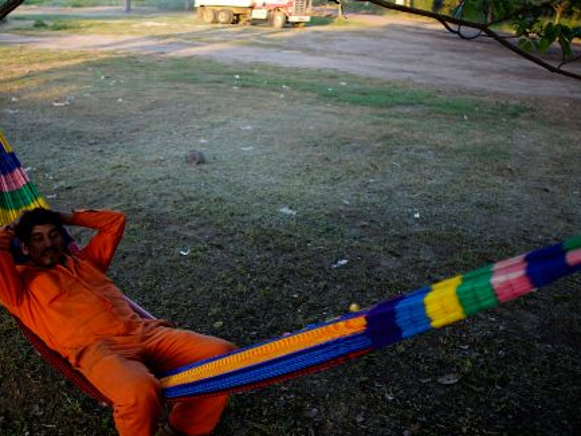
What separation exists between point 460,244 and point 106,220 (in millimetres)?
2405

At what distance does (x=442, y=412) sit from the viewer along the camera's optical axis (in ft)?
7.48

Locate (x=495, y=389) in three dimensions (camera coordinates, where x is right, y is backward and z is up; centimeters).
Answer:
(83, -243, -69)

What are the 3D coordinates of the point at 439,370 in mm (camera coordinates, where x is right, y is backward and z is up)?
(630, -2530, -652)

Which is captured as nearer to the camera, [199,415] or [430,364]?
[199,415]

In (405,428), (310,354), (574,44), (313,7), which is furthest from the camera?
(313,7)

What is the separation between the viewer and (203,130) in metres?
6.06

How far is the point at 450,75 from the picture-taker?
36.8ft

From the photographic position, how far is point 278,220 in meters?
3.92

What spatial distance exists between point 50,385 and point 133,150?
3.32 meters

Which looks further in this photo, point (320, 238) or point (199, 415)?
point (320, 238)

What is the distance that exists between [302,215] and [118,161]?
1897 mm

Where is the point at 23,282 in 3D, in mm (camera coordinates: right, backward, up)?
(-948, -1925, -230)

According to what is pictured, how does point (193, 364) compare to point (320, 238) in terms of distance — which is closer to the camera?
point (193, 364)

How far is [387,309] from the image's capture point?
1560mm

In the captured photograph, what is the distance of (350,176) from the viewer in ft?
16.1

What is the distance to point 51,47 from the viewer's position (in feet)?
40.0

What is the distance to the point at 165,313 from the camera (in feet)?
9.18

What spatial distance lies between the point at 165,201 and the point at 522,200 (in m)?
2.77

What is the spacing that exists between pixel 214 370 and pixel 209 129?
4.72 m

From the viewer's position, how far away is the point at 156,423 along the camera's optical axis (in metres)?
1.72

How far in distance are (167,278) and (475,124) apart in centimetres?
520

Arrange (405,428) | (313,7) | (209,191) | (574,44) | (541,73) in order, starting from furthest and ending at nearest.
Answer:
(313,7), (574,44), (541,73), (209,191), (405,428)
